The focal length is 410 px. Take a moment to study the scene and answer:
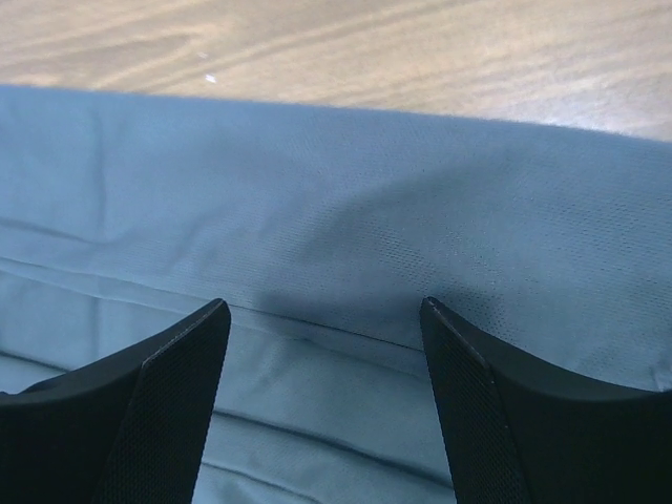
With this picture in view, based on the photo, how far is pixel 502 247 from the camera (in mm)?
145

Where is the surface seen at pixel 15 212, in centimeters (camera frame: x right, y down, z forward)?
(-16.5, -2.1, 20.8)

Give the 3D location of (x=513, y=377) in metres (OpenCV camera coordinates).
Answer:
(0.033, 0.023, 0.078)

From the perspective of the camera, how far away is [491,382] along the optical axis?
0.270 ft

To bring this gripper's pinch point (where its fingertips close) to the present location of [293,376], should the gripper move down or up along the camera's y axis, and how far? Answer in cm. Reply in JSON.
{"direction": "down", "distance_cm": 3.2}

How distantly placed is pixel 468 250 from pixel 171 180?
130 mm

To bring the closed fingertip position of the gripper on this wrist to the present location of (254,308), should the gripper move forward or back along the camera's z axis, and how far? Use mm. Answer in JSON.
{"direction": "forward", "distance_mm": 28}

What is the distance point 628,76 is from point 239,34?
0.468ft

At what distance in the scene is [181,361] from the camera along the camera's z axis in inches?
4.19

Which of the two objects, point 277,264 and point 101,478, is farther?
point 277,264

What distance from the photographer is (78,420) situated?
6.6 centimetres

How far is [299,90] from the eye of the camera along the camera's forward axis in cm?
16.3

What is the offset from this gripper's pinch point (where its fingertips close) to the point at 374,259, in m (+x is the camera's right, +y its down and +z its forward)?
(0.020, -0.017, 0.011)

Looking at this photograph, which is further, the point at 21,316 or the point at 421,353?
the point at 21,316

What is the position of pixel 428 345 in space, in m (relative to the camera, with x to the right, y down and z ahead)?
(0.031, 0.032, 0.142)

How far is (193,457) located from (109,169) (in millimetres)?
140

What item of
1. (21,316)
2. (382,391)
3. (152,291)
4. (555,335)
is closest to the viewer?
(555,335)

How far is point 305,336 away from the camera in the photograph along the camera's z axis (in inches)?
6.77

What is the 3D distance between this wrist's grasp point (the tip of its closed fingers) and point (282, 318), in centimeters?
3.1

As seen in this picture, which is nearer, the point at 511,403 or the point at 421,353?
the point at 511,403

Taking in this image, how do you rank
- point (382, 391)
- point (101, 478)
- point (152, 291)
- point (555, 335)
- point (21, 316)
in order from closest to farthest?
point (101, 478), point (555, 335), point (382, 391), point (152, 291), point (21, 316)

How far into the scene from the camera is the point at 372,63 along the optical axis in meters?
0.154

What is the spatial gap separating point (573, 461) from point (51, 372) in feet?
0.798

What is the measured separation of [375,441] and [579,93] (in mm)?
149

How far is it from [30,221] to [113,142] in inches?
2.52

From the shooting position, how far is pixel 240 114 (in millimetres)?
171

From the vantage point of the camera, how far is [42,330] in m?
0.212
